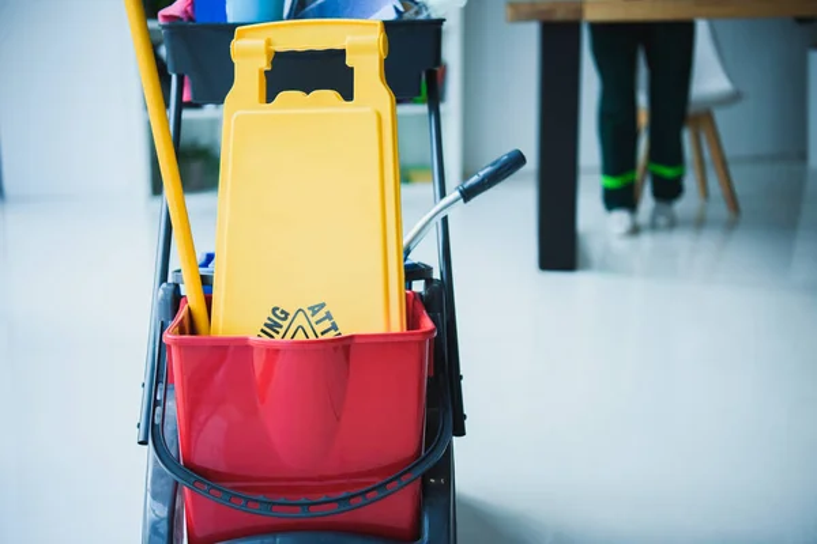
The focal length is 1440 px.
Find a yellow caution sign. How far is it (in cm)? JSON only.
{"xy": [309, 193], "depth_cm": 208.0}
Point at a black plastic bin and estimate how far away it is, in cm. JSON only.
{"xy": [300, 65], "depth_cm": 224.1}
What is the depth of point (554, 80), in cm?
372.6
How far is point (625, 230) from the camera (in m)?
4.401
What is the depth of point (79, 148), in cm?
525.8
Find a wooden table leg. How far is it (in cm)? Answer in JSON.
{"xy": [557, 144], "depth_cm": 376.3}
